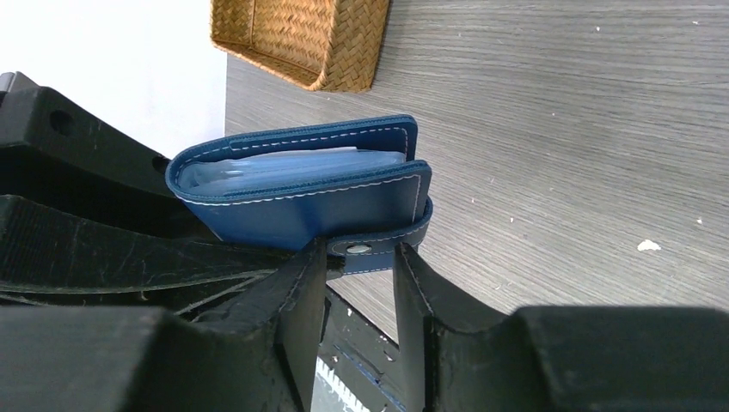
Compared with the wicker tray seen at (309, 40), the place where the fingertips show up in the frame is lower.
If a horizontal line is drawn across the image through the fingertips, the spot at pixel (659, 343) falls below it.
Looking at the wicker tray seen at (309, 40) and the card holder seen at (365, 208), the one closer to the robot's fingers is the card holder.
